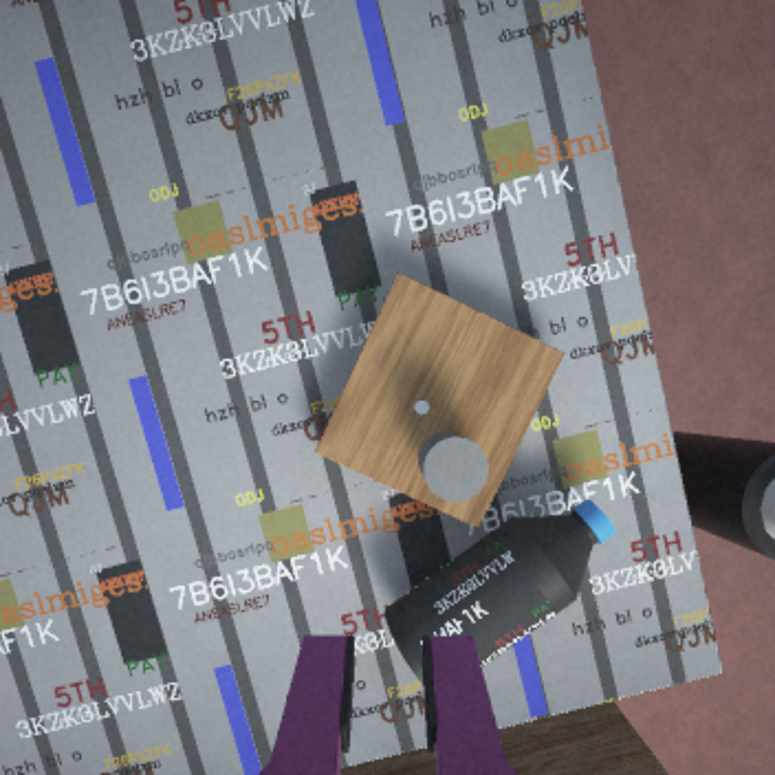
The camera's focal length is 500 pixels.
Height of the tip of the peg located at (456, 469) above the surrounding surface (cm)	5.1
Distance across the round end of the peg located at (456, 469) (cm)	3.9
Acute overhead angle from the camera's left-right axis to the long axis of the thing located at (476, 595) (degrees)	36
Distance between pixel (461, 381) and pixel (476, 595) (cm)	14.4
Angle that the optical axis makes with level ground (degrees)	89
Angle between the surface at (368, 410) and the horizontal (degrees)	0
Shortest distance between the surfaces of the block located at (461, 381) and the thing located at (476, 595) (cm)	0.9
